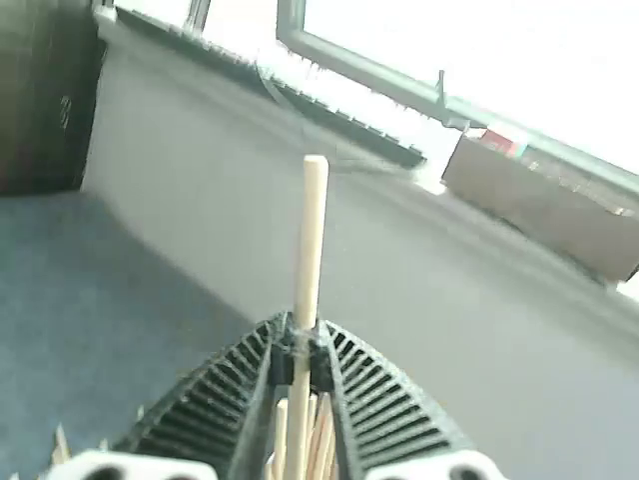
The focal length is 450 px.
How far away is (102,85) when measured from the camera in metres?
0.682

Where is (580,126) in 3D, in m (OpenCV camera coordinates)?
(0.388, -0.178, 0.705)

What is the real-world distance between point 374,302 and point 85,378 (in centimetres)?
30.6

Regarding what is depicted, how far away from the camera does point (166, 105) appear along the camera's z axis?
24.45 inches

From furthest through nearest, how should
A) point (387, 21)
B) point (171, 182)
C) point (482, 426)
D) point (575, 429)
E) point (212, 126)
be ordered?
point (387, 21) > point (171, 182) > point (212, 126) > point (482, 426) > point (575, 429)

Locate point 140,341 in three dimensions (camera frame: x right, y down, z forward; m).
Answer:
(-0.215, 0.114, 0.509)

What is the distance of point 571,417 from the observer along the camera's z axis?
0.435m

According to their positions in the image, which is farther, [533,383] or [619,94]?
[619,94]

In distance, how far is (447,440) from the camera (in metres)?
0.082

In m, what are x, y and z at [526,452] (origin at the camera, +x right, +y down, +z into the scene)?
(0.200, 0.217, 0.464)

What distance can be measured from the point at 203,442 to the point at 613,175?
2.528ft

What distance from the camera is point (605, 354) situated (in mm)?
406

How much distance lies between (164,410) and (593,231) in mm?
377

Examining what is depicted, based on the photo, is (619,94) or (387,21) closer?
(619,94)

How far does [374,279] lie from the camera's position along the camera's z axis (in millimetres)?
510

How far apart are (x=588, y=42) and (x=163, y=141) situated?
0.623 m

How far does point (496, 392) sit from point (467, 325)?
0.075 metres

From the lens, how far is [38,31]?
2.012ft

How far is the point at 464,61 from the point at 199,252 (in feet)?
1.761

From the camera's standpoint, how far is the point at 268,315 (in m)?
0.602

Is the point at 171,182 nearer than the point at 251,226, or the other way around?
the point at 251,226

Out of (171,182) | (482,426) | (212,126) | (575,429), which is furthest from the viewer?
(171,182)

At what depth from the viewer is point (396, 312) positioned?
50.6 centimetres
